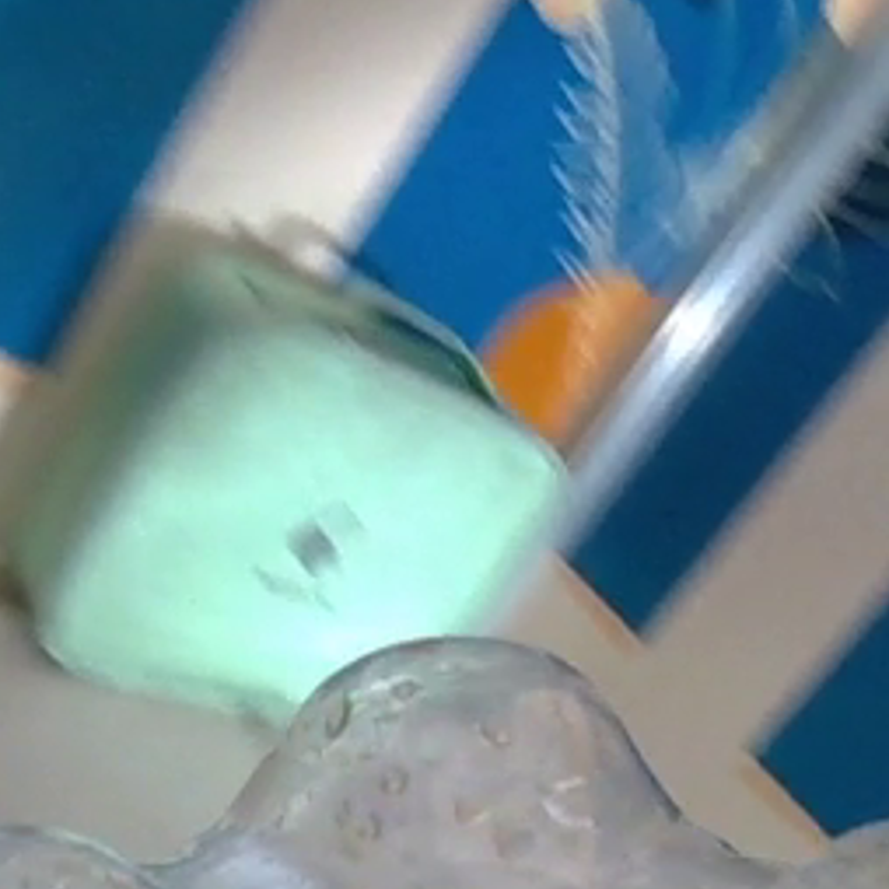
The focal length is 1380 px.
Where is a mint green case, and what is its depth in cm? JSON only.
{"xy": [285, 512], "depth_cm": 72.4}
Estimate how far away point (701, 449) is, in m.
0.94
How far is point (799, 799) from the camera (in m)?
0.87
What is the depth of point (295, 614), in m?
0.77
